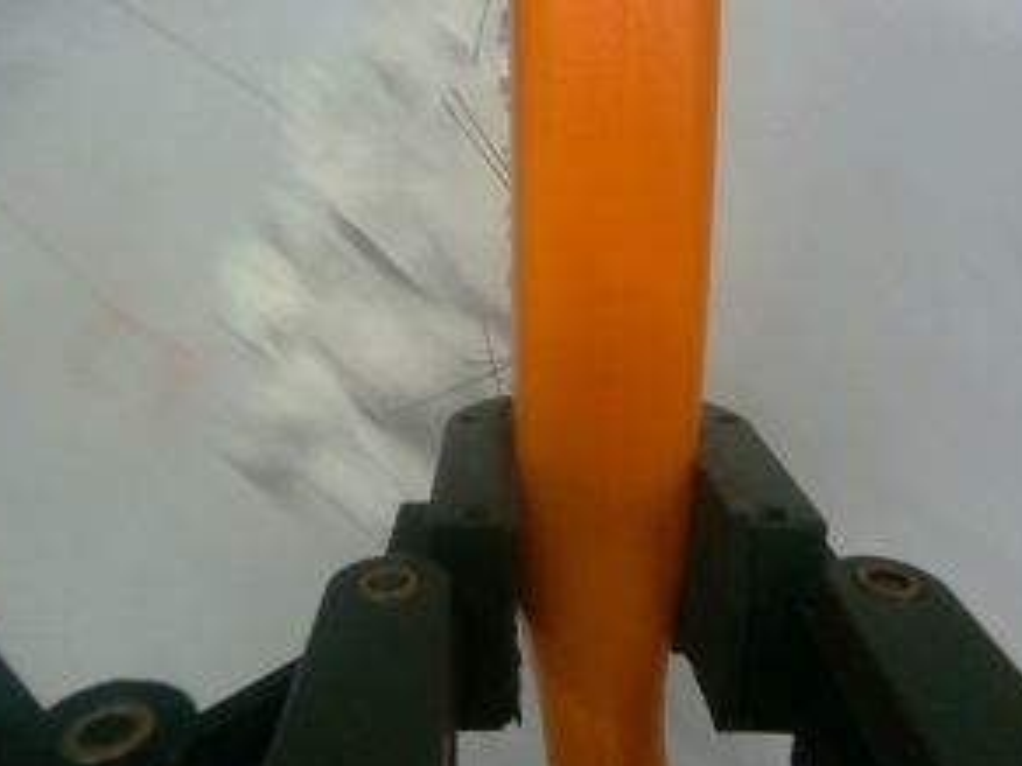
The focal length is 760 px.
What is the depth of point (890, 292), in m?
0.20
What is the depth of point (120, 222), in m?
0.27
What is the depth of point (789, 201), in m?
0.21
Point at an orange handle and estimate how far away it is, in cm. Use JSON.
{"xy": [614, 57], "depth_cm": 7.9}
